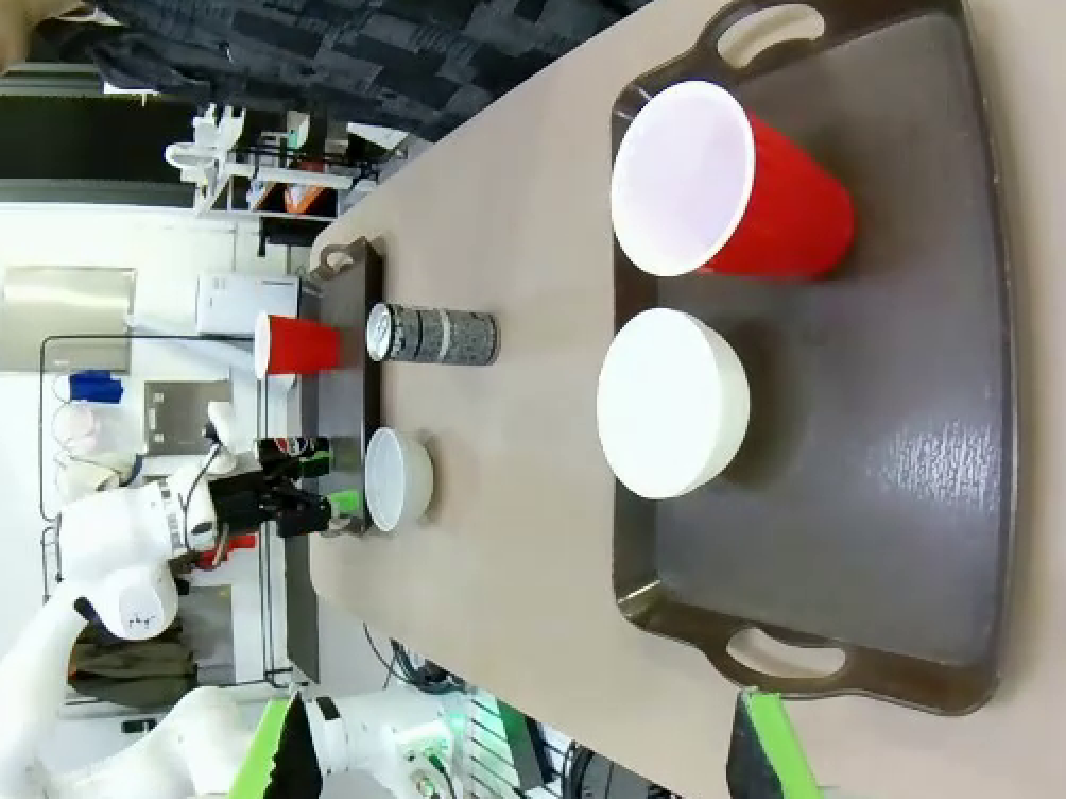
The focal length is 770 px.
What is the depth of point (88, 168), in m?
3.926
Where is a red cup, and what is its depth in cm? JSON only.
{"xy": [716, 192], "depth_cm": 34.8}
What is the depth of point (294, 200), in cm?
349.9
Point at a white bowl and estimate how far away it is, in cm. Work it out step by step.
Location: (674, 398)
Edge pixels: (673, 309), (673, 496)
Span in the image = 496 - 309 = 187 px
True span ~ 10.8 cm
Depth = focal length * true span / span in the image = 770 * 10.8 / 187 = 44.5 cm
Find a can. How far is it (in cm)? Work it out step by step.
Location: (400, 334)
Edge pixels: (366, 331), (497, 338)
Span in the image = sqrt((497 - 366)**2 + (338 - 331)**2) = 131 px
True span ~ 12.1 cm
Depth = focal length * true span / span in the image = 770 * 12.1 / 131 = 71.1 cm
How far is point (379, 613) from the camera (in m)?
1.009
